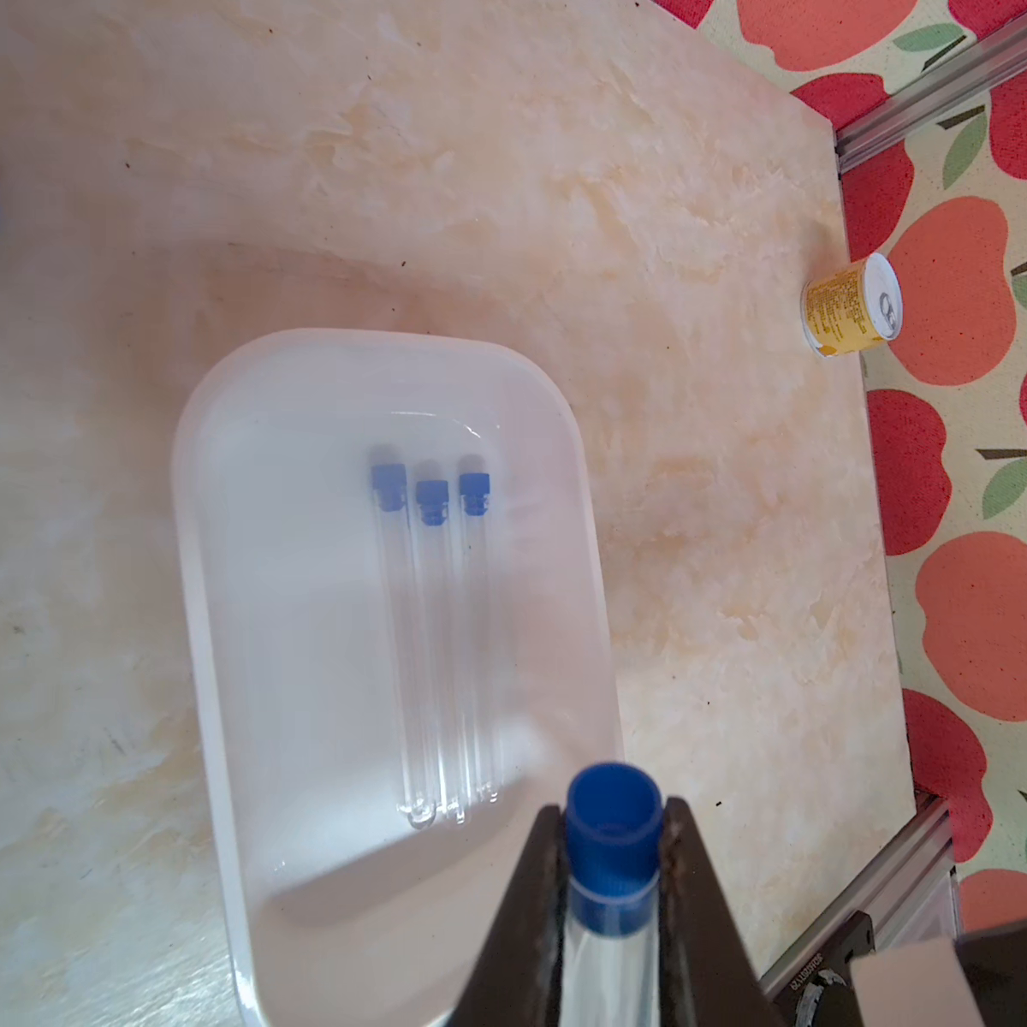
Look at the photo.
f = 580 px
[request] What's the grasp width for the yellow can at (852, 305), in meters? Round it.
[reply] roughly 0.09 meters
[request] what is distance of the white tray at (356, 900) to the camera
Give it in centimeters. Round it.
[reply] It's roughly 26 centimeters from the lens.
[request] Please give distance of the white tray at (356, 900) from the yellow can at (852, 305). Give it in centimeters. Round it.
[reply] Around 54 centimeters.
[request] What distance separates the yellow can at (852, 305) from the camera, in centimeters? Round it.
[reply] Roughly 52 centimeters.
